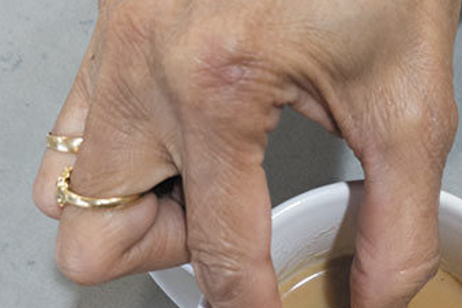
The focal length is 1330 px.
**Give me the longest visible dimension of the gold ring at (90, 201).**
My estimate is 0.8 inches.

